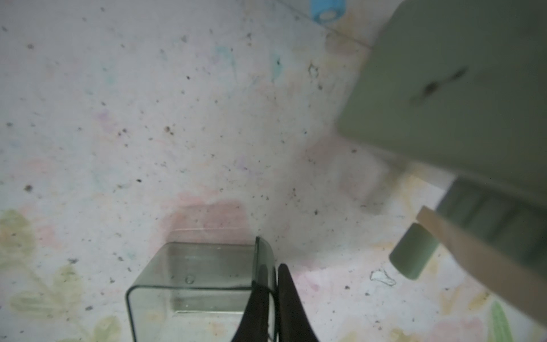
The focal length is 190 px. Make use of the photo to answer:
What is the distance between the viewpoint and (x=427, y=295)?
0.121m

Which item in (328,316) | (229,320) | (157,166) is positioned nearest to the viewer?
(229,320)

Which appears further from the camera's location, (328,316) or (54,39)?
(328,316)

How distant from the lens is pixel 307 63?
80mm

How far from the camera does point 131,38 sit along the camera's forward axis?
7.3 cm

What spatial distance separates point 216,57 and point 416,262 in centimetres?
11.1

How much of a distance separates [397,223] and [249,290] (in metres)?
0.084

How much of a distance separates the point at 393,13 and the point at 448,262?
130mm

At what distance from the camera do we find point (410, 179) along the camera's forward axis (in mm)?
98

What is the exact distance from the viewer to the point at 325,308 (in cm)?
11.6

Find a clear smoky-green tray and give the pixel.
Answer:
[193, 267]

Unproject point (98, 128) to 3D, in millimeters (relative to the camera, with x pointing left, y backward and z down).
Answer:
(72, -80, -15)

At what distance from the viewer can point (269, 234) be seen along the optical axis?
10.0cm

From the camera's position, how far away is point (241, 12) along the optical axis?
73 millimetres

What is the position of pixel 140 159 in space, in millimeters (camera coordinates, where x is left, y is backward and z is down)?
(57, -85, -3)

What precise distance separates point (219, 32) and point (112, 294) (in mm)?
133

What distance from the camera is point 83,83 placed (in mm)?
76

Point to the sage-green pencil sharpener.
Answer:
(459, 89)

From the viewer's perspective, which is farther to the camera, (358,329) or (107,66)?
(358,329)
